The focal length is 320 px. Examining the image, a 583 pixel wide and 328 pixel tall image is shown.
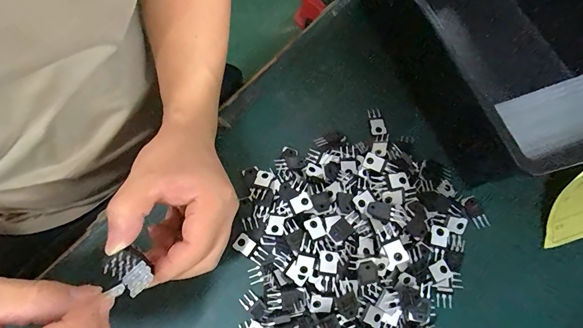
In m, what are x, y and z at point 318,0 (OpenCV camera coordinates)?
(0.100, -0.604, 1.183)

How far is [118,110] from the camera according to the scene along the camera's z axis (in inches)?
12.61

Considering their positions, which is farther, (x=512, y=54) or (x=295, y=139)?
(x=512, y=54)

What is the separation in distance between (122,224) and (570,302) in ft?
1.264

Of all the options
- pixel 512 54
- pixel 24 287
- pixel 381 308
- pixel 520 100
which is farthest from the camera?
pixel 512 54

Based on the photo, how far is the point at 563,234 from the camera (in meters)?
0.305

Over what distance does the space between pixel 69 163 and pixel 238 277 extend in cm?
19.5

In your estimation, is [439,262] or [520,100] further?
[520,100]

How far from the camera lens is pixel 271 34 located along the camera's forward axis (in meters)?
1.515

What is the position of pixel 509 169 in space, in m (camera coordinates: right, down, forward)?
(0.206, 0.006, 0.303)

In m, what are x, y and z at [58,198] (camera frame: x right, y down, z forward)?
(-0.256, 0.037, 0.352)

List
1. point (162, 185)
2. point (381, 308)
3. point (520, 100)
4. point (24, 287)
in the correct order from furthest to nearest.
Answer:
point (520, 100), point (381, 308), point (162, 185), point (24, 287)

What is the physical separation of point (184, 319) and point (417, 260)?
20.3 centimetres

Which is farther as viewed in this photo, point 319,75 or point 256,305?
point 319,75

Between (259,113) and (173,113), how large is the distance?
104mm

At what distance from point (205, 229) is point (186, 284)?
0.086 m

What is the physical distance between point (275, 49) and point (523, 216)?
1.316m

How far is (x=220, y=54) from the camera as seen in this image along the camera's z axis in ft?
1.016

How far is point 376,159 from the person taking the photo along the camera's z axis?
29.5 centimetres

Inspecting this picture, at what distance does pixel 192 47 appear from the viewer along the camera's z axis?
11.53 inches

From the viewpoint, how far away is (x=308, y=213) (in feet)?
0.921

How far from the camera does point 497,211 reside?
1.022ft

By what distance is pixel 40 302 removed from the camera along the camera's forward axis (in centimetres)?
17.0
